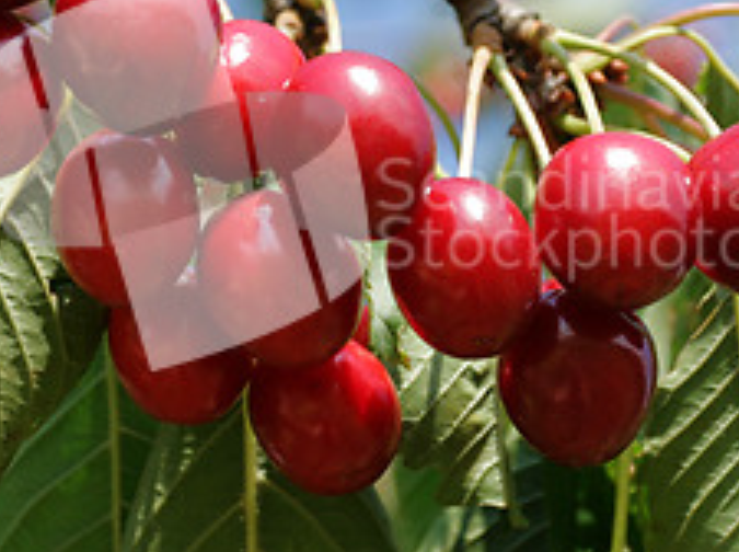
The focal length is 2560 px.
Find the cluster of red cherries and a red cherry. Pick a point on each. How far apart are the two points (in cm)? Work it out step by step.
Cluster of red cherries: at (277, 192), depth ≈ 31.5 cm
Red cherry: at (369, 136), depth ≈ 31.1 cm
Gap across the image ≈ 1.3 cm
Depth gap = 31.5 - 31.1 = 0.4 cm
Straight-line distance = √(gap across the image² + depth gap²) = √(1.3² + 0.4²) = 1.4 cm
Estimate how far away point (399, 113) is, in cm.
31.3
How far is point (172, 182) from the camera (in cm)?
31.3
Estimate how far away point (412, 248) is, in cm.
32.0
